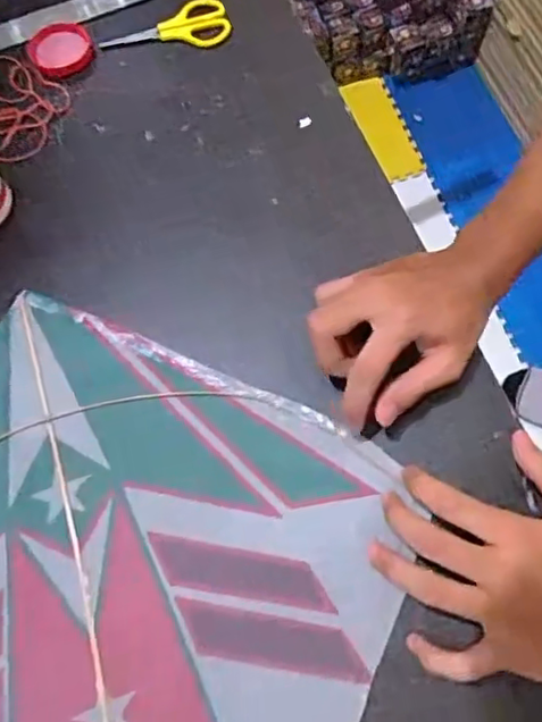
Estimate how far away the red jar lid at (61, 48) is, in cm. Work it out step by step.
Edges: (26, 51), (95, 51)
True span ≈ 6.2 cm
Span in the image = 95 − 26 = 69 px
Focal length ≈ 680 px
Depth = focal length × true span / span in the image = 680 × 6.2 / 69 = 61.1 cm
